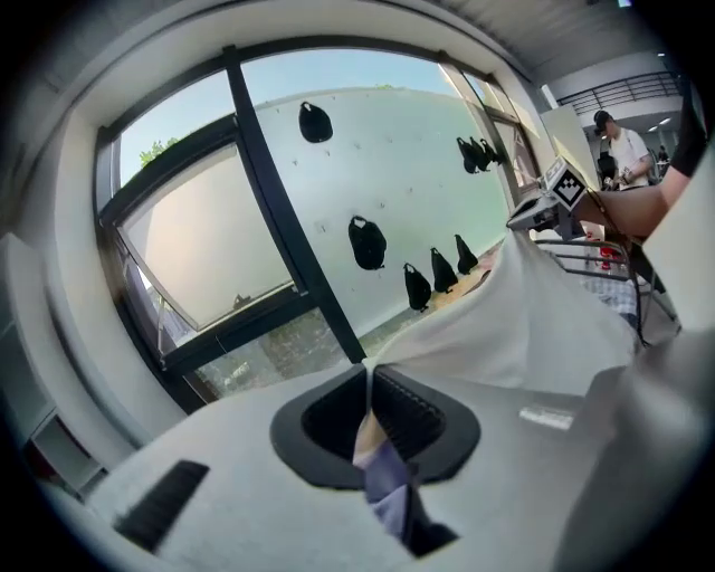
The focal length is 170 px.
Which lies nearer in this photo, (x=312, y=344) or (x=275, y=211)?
(x=275, y=211)

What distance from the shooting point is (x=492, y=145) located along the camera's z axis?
0.95 metres

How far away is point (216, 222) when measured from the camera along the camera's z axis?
586 mm

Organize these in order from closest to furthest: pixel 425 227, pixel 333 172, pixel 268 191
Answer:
pixel 268 191 → pixel 333 172 → pixel 425 227

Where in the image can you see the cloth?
[525, 323]

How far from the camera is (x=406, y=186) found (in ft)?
2.63

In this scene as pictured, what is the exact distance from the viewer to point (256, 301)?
1.984 ft

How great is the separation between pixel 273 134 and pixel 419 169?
763 mm

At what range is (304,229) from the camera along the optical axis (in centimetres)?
68.4

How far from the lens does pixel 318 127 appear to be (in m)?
0.63

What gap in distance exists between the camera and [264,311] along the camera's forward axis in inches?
23.57

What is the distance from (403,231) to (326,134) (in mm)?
613

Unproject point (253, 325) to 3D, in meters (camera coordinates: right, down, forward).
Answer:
(-0.440, 0.180, 0.591)

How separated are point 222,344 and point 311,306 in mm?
419

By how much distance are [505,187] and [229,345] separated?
2.11m

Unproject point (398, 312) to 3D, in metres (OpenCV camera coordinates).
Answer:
(0.184, 0.168, 0.874)

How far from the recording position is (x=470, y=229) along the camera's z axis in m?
0.98

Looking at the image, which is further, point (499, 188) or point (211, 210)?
point (499, 188)
